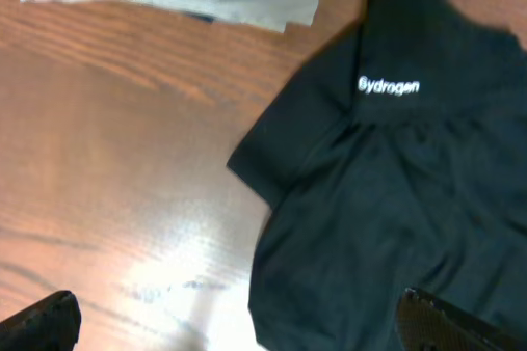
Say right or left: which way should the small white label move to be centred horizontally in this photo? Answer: Left
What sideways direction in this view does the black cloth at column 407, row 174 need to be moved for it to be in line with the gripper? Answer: Left
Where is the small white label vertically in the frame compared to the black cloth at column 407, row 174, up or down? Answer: Up
